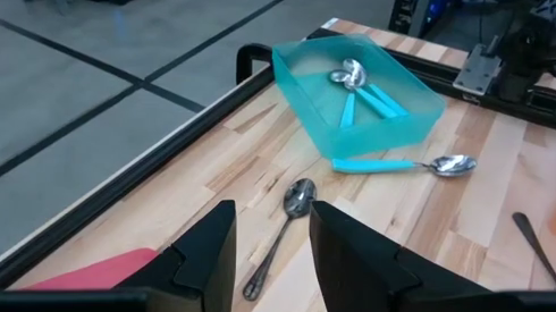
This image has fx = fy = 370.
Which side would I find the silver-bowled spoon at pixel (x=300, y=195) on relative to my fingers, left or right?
Right.
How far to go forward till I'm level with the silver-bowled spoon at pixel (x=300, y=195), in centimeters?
31.8 cm.
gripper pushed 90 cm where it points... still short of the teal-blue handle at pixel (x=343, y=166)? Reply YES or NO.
NO.
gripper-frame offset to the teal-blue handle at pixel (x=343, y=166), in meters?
0.130 m right, 0.133 m down, 0.371 m forward.
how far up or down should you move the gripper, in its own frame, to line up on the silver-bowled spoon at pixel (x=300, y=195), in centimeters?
15.1 cm down.
